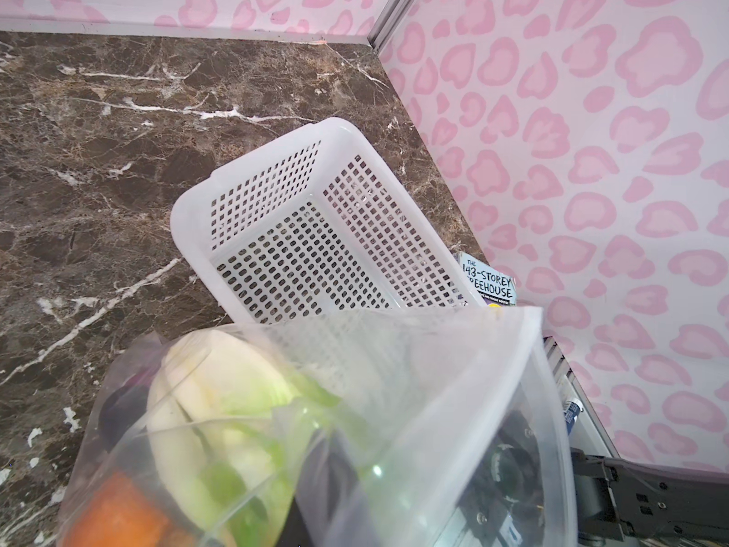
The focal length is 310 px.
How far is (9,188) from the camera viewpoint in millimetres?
248

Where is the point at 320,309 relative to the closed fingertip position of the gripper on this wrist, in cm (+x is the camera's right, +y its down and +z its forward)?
(-4.7, -0.6, 30.4)

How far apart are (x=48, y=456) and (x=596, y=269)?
80.5 centimetres

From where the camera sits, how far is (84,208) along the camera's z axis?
0.916 feet

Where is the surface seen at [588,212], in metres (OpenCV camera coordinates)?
(0.393, -0.102, 0.602)

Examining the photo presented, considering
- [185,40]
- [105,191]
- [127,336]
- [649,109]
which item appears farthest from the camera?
[649,109]

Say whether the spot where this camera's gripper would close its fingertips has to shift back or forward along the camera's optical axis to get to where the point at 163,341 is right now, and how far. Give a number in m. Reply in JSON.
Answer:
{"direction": "forward", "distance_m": 0.193}

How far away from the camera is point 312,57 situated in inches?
21.53

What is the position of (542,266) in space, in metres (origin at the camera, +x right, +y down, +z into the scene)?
(0.359, -0.014, 0.682)

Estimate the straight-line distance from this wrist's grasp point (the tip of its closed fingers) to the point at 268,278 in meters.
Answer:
0.297

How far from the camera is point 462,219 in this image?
0.656 metres

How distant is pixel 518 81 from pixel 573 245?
30.1cm

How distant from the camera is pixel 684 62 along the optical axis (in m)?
0.471

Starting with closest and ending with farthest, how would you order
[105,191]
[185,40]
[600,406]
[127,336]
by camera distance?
[127,336]
[105,191]
[185,40]
[600,406]

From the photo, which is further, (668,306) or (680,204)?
(668,306)

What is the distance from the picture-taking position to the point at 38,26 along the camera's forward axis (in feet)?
0.992

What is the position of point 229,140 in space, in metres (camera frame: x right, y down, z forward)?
(-0.186, -0.171, 0.399)

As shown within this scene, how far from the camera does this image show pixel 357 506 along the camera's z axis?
0.223ft

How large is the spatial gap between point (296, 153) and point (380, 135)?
29.2cm

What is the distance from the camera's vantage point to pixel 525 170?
25.03 inches

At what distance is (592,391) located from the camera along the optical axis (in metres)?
0.717

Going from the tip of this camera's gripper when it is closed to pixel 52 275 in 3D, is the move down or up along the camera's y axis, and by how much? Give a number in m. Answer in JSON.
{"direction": "up", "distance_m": 0.049}

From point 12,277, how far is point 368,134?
20.59 inches

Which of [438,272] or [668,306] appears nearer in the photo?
[438,272]

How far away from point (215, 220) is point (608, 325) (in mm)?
719

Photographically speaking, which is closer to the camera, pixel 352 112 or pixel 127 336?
pixel 127 336

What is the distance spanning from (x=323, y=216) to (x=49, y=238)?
30.4 cm
